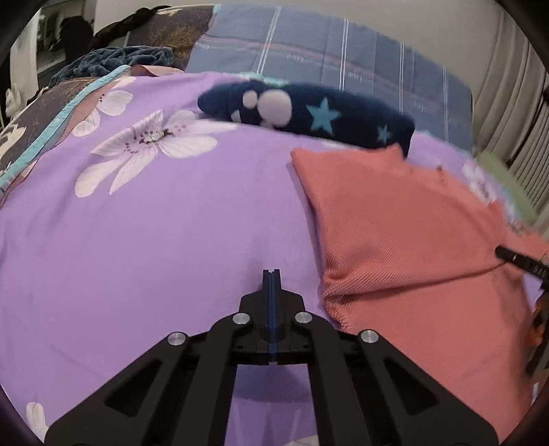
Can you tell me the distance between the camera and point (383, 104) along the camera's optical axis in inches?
10.27

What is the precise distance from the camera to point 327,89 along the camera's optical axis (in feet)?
0.933

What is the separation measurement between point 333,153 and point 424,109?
3.083 ft

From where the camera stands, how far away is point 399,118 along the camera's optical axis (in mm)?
249

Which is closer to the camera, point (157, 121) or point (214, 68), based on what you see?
point (157, 121)

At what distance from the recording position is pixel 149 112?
31.8cm

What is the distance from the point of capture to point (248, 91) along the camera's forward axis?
309mm

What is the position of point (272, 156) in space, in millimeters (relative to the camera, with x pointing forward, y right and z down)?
(225, 0, -72)

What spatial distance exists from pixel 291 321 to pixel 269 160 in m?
0.173

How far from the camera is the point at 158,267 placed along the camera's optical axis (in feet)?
0.405

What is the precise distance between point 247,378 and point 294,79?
819mm

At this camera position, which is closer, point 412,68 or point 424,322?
point 424,322

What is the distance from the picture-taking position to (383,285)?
130 millimetres

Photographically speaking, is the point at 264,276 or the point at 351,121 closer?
the point at 264,276

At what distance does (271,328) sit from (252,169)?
0.159 meters

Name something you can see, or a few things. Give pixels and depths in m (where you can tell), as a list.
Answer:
- purple flowered bedspread (154,223): 0.146 m
- dark teal blanket (117,62)

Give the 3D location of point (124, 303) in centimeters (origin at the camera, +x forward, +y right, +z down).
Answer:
(10.3, -9.3, 5.1)

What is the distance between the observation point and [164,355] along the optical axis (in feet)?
0.176
